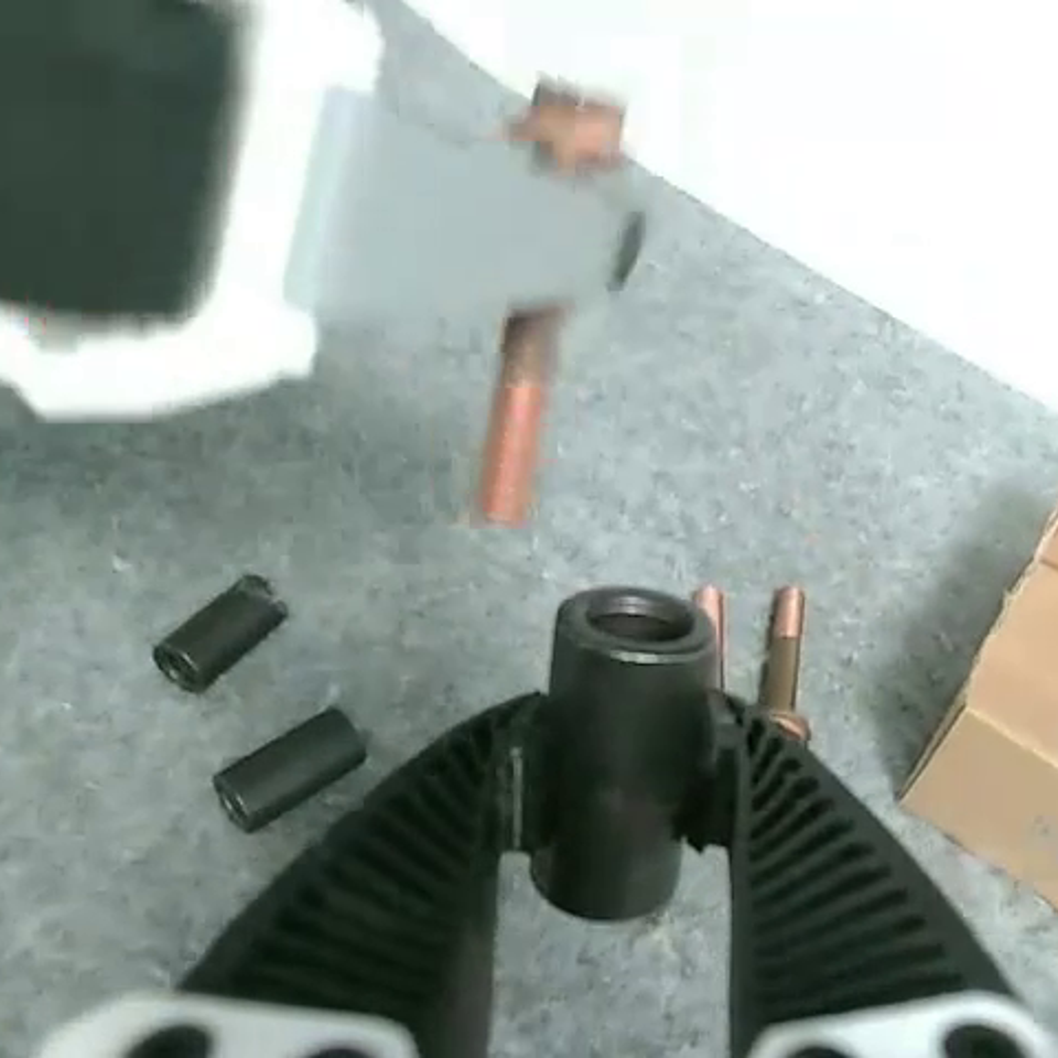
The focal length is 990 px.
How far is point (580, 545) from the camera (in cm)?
35.2
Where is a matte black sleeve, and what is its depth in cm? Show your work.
Pixel: (618, 664)
Edge pixels: (613, 920), (635, 588)
Size in pixels = √((635 − 613)² + (920 − 588)²) = 333 px
Actual size ≈ 4.0 cm
Distance = focal length × actual size / size in pixels = 990 × 4.0 / 333 = 11.9 cm
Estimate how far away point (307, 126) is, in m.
0.091
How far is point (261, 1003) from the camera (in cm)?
7.5
